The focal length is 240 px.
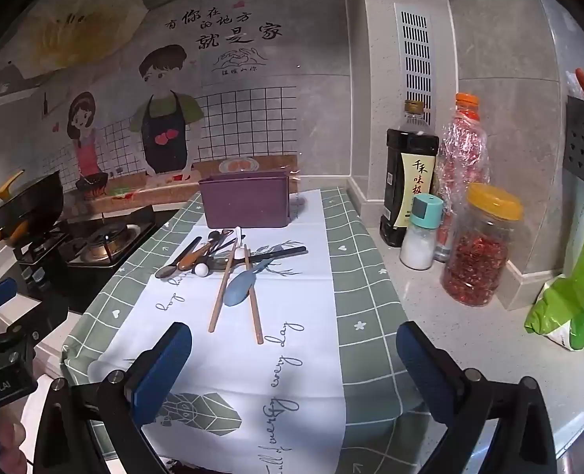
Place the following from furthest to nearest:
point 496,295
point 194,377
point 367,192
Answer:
point 367,192
point 496,295
point 194,377

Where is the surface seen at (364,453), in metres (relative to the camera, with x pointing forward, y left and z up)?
(0.132, -0.059, -0.176)

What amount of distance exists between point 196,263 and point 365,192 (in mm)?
370

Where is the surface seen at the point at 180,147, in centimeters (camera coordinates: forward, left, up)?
(63.9, 33.3, 27.4)

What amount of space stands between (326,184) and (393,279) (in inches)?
15.35

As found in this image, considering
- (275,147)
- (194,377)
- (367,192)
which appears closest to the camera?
(194,377)

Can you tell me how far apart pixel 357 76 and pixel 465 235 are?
0.437 metres

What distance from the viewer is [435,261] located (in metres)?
0.378

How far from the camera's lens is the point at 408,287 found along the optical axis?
1.083ft

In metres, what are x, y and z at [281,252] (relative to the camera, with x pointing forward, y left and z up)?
(0.411, 0.018, -0.027)

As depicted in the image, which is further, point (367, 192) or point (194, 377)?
point (367, 192)

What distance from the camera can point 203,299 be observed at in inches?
12.75

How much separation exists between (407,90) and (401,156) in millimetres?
165

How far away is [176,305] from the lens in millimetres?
312

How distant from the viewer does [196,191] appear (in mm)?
694

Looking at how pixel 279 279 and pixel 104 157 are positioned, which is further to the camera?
pixel 104 157

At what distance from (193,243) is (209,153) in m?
0.315

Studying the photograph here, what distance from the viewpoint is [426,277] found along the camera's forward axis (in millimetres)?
345

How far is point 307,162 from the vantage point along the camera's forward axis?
655 mm

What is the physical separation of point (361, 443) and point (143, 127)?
871 millimetres

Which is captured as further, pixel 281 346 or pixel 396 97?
pixel 396 97

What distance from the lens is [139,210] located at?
52.2 centimetres

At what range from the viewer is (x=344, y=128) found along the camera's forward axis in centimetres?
60.2
